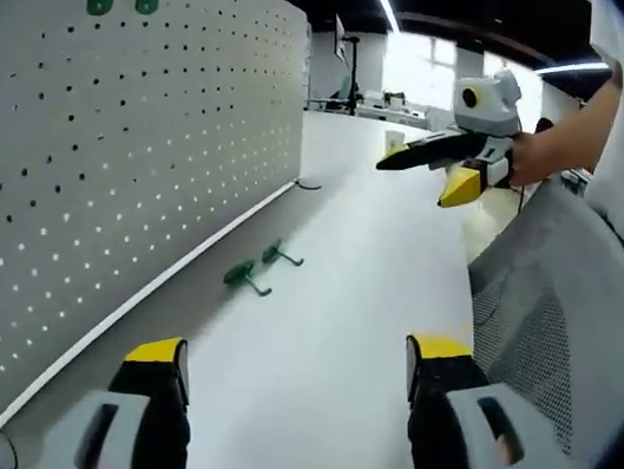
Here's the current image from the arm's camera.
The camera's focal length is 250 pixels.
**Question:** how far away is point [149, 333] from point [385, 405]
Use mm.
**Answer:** approx. 229 millimeters

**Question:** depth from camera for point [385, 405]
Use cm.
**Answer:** approx. 16.5 centimeters

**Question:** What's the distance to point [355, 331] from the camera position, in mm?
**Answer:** approx. 232 millimeters

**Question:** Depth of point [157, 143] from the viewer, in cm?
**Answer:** approx. 20.1 centimeters

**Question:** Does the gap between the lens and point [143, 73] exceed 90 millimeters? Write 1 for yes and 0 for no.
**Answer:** 1

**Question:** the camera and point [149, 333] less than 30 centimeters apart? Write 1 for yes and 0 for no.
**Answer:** 1

